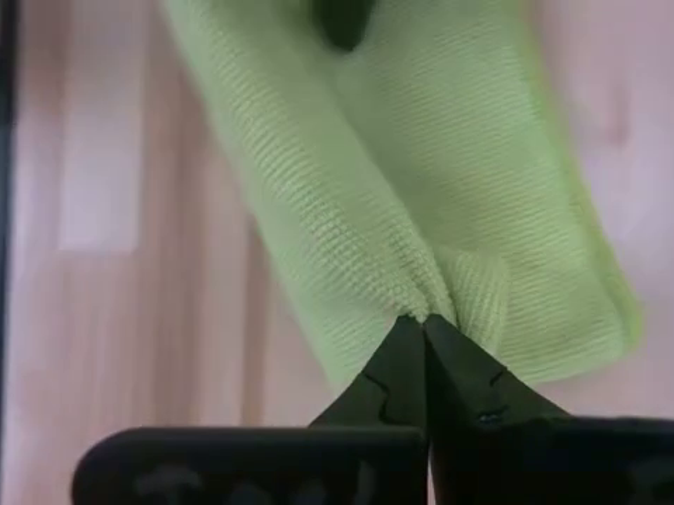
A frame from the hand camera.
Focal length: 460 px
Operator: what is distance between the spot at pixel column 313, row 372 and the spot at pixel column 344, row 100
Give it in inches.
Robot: 3.8 inches
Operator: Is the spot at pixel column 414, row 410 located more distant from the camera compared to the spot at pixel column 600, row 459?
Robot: yes
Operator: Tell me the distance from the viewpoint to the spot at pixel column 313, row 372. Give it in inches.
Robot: 6.6 inches
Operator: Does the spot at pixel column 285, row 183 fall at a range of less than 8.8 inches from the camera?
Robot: yes
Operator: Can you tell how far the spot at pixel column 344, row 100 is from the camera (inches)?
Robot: 6.1 inches
